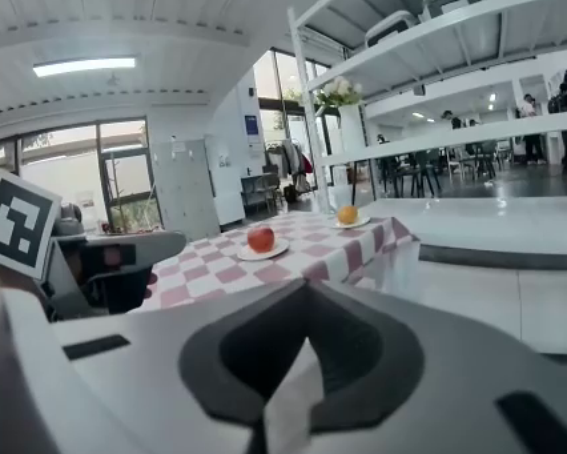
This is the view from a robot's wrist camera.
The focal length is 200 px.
(1) What's the depth to the apple seen at <262, 240>?
Solution: About 0.57 m.
(2) Depth comparison between the point at <246, 197> and the point at <328, 32>: which is farther?
Solution: That would be the point at <246, 197>.
(3) Of the point at <226, 119> and the point at <276, 33>, which is a longer way from the camera?
Solution: The point at <226, 119> is the more distant one.
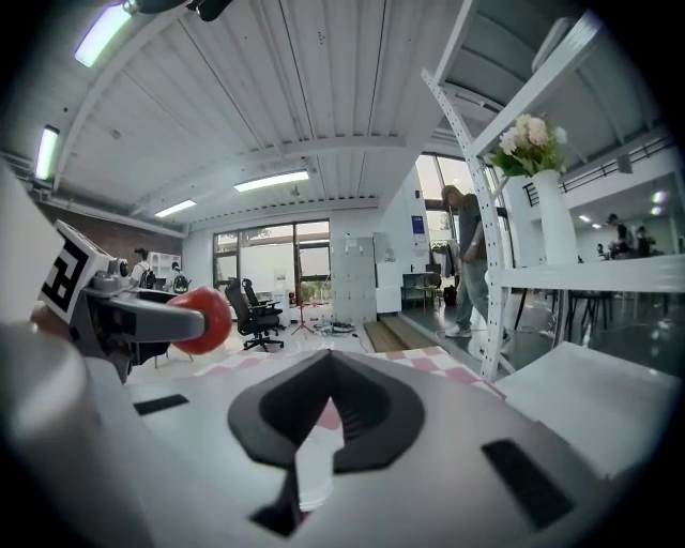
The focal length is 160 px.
(4) What's the depth to the apple seen at <217, 320>?
Solution: About 0.14 m.
(5) Depth comparison between the point at <289, 341> and the point at <419, 179>: which is farther?
Solution: That would be the point at <419, 179>.
(6) Of the point at <252, 137> and the point at <239, 283>, which is a longer way from the camera?
Solution: The point at <239, 283> is the more distant one.
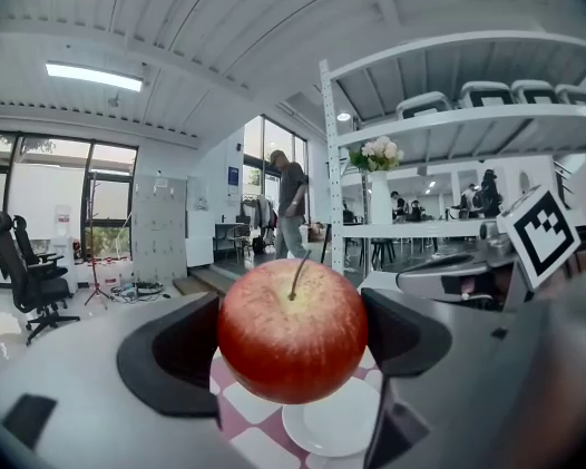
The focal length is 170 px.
(7) What's the depth to the apple seen at <292, 329>?
Solution: About 0.07 m.
(8) Depth comparison between the point at <247, 241> and the point at <305, 345>: which is farther?
Solution: That would be the point at <247, 241>.
(9) Of the point at <253, 153> and the point at <167, 244>, which is a longer way from the camera?
Solution: The point at <253, 153> is the more distant one.
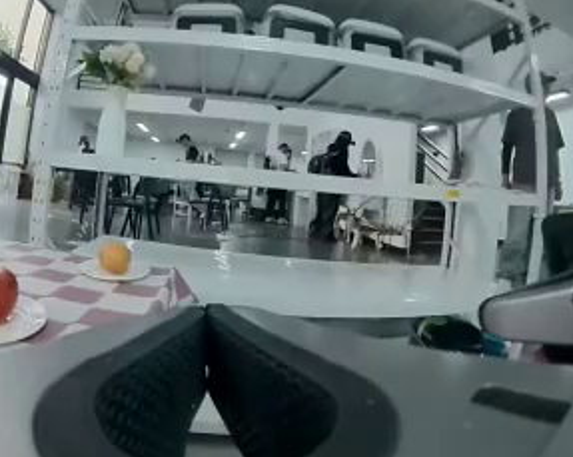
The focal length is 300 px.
(10) What's the depth to the point at <240, 96>?
Solution: About 1.41 m.
(11) Depth comparison between the point at <440, 344> and the point at <40, 30>: which is farther?
Solution: That would be the point at <40, 30>.
(12) Of the point at <478, 172> and the point at <360, 242>, which is a longer way from the camera?
Solution: The point at <360, 242> is the more distant one.
